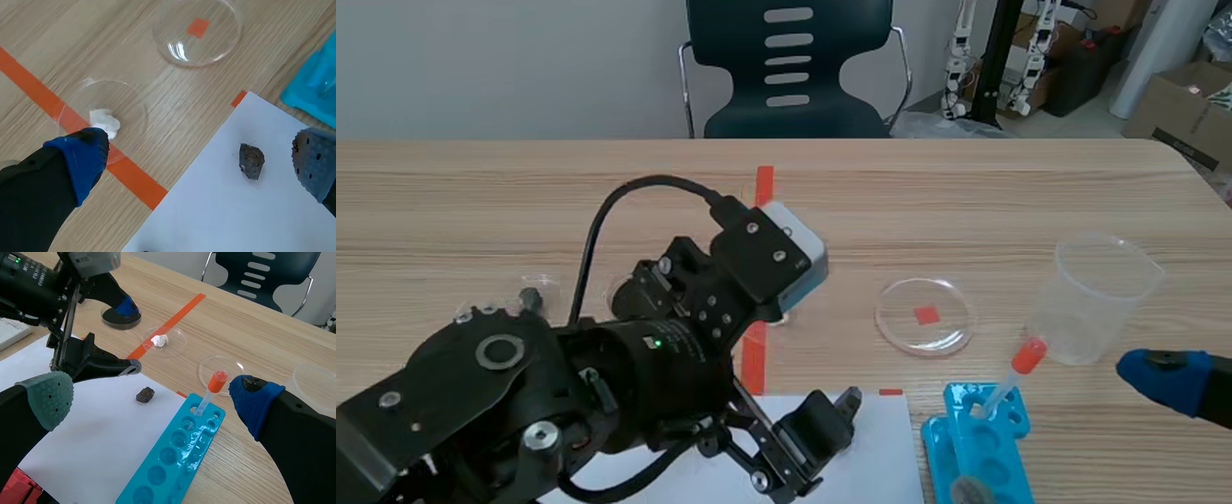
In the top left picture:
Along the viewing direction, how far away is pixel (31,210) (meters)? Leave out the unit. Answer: 0.074
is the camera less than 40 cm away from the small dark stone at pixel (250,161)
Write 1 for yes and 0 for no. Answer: 1
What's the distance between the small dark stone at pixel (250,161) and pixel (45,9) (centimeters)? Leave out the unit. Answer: 30.9
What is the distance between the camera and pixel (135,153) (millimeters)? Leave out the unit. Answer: 226
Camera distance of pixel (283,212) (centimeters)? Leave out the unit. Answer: 18.4
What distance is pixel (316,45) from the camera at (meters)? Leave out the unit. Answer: 0.232
